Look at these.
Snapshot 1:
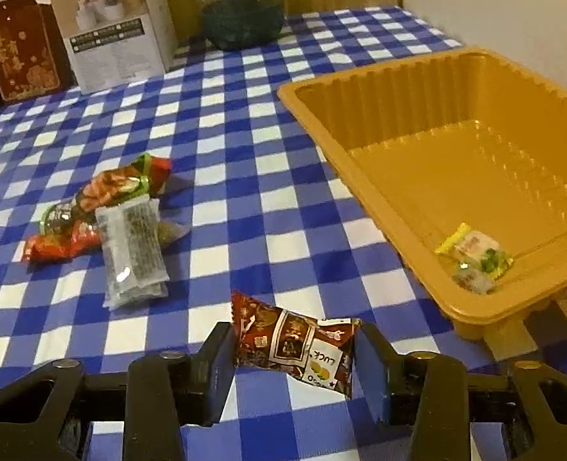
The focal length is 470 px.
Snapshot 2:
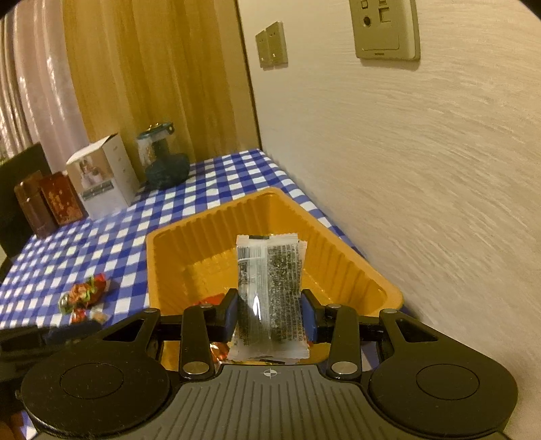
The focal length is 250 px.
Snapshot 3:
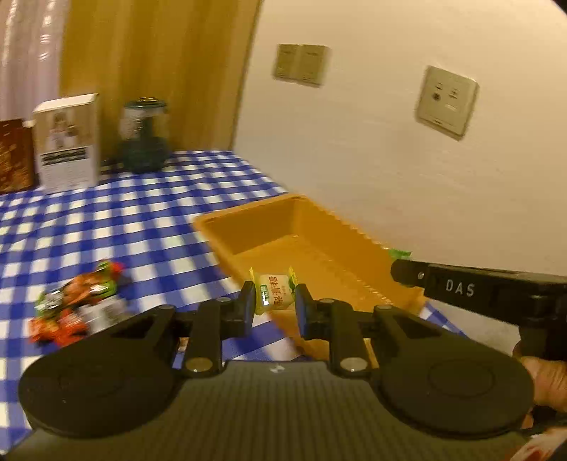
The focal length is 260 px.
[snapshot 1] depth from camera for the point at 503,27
48.5 cm.
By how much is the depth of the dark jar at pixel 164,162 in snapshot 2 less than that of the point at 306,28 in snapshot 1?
11.1 cm.
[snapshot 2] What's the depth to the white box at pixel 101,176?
51.9 cm.
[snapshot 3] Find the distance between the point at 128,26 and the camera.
41.4 cm.
